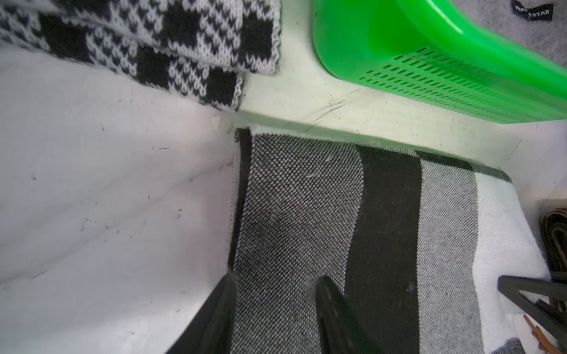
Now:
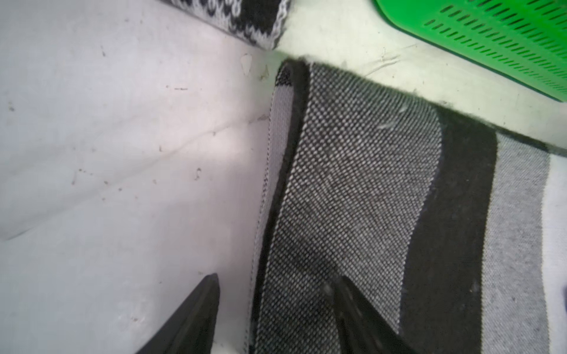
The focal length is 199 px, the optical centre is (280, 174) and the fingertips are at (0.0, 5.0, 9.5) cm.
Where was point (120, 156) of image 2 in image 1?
[117, 206]
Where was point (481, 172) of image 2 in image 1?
[405, 195]
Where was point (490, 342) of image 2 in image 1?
[428, 332]
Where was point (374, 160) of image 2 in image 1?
[307, 200]
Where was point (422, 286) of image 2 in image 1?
[362, 290]
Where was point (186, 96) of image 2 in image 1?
[168, 153]
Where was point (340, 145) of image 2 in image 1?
[277, 193]
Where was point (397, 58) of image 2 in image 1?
[342, 103]
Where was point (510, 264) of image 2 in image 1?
[442, 265]
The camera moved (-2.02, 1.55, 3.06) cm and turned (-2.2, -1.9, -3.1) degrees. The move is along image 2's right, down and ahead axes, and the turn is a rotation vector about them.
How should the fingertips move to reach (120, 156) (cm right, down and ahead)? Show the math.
Match in image 1: (117, 206)
Lens distortion: small, but non-square pixels can throw off triangulation
Depth by eye ≈ 8.9 cm
Right of the camera = (x − centre x) × depth ÷ focal length = (120 − 280) × 8.9 ÷ 199 = -7.2 cm
Down from the camera = (y − centre y) × depth ÷ focal length = (156 − 174) × 8.9 ÷ 199 = -0.8 cm
Offset = (right, down, depth) − fingertips = (-7.2, -0.8, 8.9) − (0.0, 5.0, 9.5) = (-7.2, -5.8, -0.6) cm
Would the fingertips close on that exact spot? no
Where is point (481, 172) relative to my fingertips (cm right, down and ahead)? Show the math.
Match in image 1: (405, 195)
Lens distortion: small
With the camera's turn undone = (405, 195) rotated by (2.2, 1.9, 3.1) degrees = (413, 195)
Disparity in x = 413 − 481 = -68 px
Pixels from centre = 413 − 280 = 133 px
Depth = (focal length × move right − pixels from centre × move ahead) ÷ disparity = (199 × (-2.02) − 133 × 3.06) ÷ (-68) = (-401.98 − 406.98) ÷ (-68) = -808.96 ÷ (-68) = 11.9 cm
Right of the camera = (x − centre x) × depth ÷ focal length = (481 − 280) × 11.9 ÷ 199 = 12.0 cm
Down from the camera = (y − centre y) × depth ÷ focal length = (172 − 174) × 11.9 ÷ 199 = -0.1 cm
Offset = (right, down, depth) − fingertips = (12.0, -0.1, 11.9) − (0.0, 5.0, 9.5) = (12.0, -5.1, 2.4) cm
Would the fingertips close on that exact spot? no
